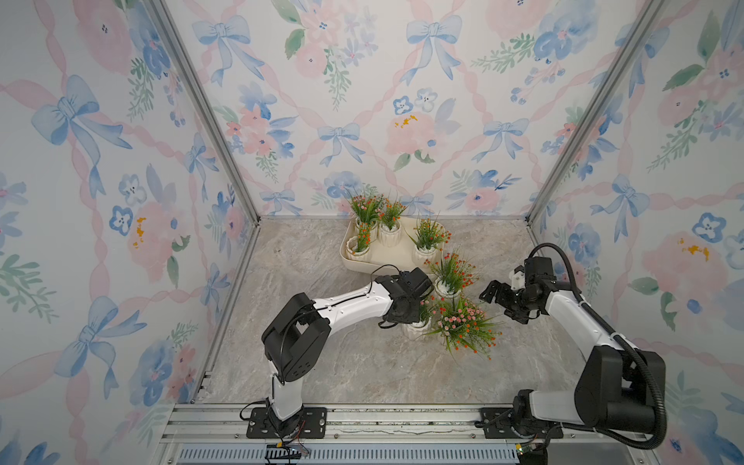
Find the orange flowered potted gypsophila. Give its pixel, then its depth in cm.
(360, 243), 102.9 cm
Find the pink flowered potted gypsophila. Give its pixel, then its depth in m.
(365, 209), 1.042 m
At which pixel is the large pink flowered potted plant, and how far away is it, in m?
(464, 325), 0.763 m
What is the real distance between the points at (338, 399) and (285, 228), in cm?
70.0
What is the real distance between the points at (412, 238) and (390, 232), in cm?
11.5
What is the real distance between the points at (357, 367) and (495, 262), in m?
0.640
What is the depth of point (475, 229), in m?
1.202
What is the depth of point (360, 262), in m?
1.020
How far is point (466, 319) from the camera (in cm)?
77.8
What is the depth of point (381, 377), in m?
0.837
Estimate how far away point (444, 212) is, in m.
1.255
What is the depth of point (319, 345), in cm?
47.9
